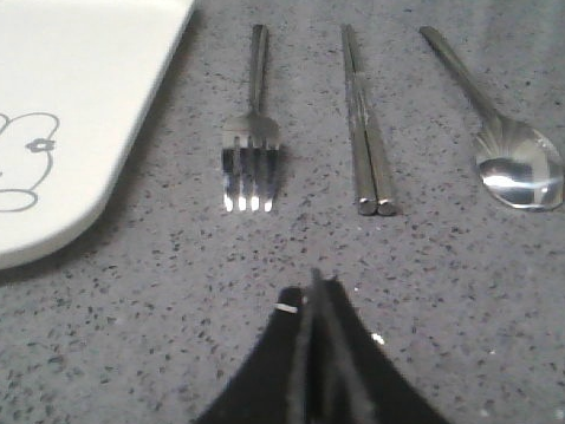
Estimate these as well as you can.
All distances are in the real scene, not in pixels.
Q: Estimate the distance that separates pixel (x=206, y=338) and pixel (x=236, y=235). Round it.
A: About 4 centimeters, straight-line.
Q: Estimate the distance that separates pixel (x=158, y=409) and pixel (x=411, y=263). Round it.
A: About 9 centimeters, straight-line.
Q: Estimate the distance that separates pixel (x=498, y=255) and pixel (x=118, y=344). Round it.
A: About 13 centimeters, straight-line.
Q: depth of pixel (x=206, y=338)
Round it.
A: 17 centimeters, roughly.
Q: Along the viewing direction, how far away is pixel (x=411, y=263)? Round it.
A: Approximately 20 centimeters.
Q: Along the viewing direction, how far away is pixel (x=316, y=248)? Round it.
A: It's 20 centimeters away.
